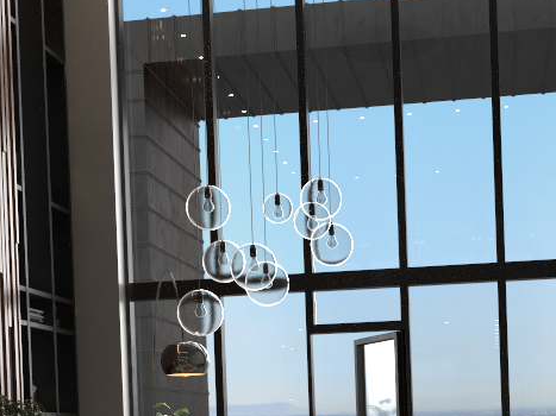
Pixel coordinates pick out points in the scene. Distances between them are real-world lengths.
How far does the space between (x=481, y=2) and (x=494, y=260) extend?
2.27 meters

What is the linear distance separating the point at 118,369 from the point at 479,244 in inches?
135

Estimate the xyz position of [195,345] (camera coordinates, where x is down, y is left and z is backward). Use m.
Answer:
(0.88, 0.54, -6.79)

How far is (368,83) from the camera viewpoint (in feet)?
32.2

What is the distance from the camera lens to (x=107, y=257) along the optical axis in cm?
970

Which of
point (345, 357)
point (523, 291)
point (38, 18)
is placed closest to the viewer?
point (523, 291)

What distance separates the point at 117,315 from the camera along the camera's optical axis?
958 centimetres

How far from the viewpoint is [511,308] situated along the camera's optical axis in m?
9.13

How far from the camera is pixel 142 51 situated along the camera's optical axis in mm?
10310

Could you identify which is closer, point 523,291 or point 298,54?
point 523,291

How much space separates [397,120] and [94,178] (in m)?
2.77

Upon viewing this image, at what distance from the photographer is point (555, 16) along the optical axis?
9.58 metres

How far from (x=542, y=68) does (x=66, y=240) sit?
4.51 meters

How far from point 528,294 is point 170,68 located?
153 inches

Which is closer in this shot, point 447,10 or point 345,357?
point 447,10

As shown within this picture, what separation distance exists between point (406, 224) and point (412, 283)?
0.55 metres

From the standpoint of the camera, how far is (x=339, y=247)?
19.2ft

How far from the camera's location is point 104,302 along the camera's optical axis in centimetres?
962

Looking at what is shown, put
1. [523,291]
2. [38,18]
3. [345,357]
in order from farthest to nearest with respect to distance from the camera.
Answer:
[345,357]
[38,18]
[523,291]

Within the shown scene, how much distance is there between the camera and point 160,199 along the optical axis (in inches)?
394

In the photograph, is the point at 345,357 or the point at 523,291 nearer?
the point at 523,291

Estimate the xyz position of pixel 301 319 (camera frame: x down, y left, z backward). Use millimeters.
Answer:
(992, -211, -9493)

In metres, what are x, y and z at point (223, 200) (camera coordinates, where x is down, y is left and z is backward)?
(-0.03, 0.29, -5.78)
